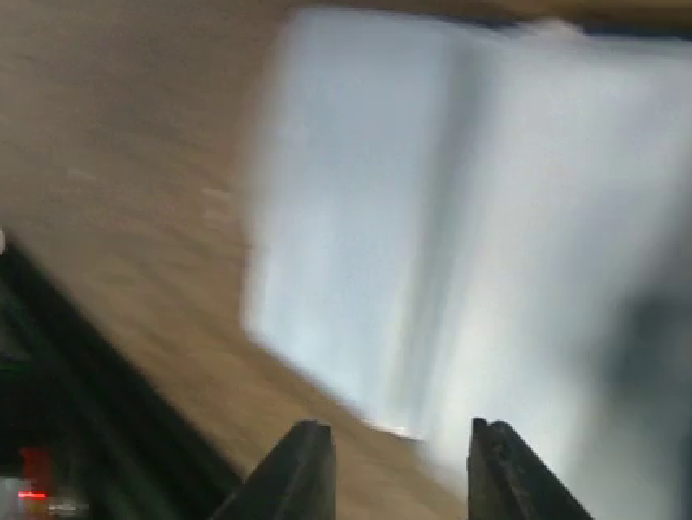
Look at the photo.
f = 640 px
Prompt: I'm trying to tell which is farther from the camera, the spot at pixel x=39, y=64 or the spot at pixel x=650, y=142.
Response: the spot at pixel x=39, y=64

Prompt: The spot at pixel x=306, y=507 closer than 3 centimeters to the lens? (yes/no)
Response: no

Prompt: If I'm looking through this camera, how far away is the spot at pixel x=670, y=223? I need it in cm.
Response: approx. 10.3 centimeters

